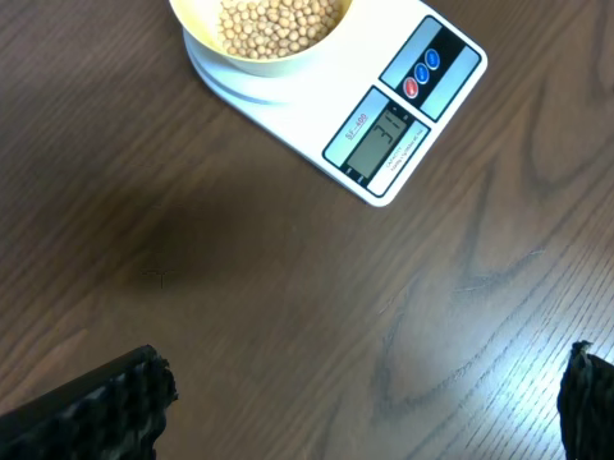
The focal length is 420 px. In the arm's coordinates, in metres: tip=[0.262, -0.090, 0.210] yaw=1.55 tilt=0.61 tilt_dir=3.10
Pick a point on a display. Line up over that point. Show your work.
Display: at (379, 142)
Spot straight below the gripper: (362, 319)
Error right in the image ≈ 0.011 m
Error up in the image ≈ 0.131 m
Image right, in the arm's axes = (cos(yaw), sin(yaw)) = (cos(1.55), sin(1.55)) = (0.021, 1.000)
Image up, in the arm's axes = (-sin(yaw), cos(yaw)) = (-1.000, 0.021)
Move = error right · image right + error up · image up = 0.011 · (0.021, 1.000) + 0.131 · (-1.000, 0.021) = (-0.131, 0.014) m
Target = tip + move = (0.262, -0.090) + (-0.131, 0.014) = (0.131, -0.076) m
Length of the move = √((-0.131)² + 0.014²) = 0.132 m
Lined up to begin with (within 0.02 m)? 0.132 ≥ 0.02, so no
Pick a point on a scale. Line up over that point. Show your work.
Scale: at (358, 110)
Spot straight below the gripper: (362, 319)
Error right in the image ≈ -0.004 m
Error up in the image ≈ 0.154 m
Image right, in the arm's axes = (cos(yaw), sin(yaw)) = (cos(1.55), sin(1.55)) = (0.021, 1.000)
Image up, in the arm's axes = (-sin(yaw), cos(yaw)) = (-1.000, 0.021)
Move = error right · image right + error up · image up = -0.004 · (0.021, 1.000) + 0.154 · (-1.000, 0.021) = (-0.154, -0.001) m
Target = tip + move = (0.262, -0.090) + (-0.154, -0.001) = (0.108, -0.091) m
Length of the move = √((-0.154)² + (-0.001)²) = 0.154 m
Lined up to begin with (within 0.02 m)? 0.154 ≥ 0.02, so no
